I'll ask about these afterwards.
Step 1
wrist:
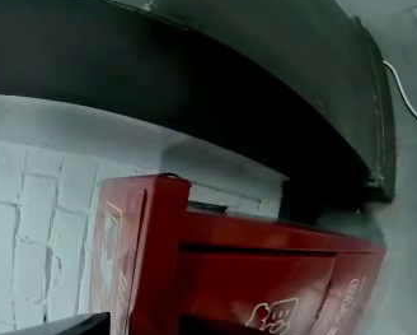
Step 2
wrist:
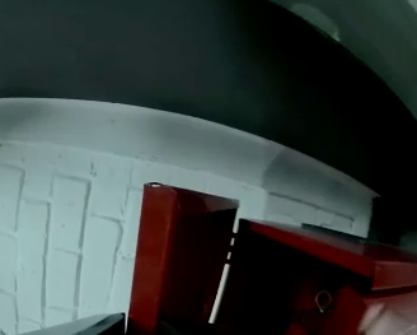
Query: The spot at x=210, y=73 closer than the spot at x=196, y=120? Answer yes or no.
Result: Yes
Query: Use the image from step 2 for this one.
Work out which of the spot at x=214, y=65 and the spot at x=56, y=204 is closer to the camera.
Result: The spot at x=214, y=65
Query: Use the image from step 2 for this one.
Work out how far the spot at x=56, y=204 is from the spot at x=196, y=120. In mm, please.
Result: 264 mm
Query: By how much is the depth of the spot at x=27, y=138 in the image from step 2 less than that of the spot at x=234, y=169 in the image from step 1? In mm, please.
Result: 200 mm
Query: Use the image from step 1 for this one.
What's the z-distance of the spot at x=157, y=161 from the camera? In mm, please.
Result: 347 mm
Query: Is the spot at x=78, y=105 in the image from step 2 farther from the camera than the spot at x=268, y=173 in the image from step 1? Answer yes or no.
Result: No
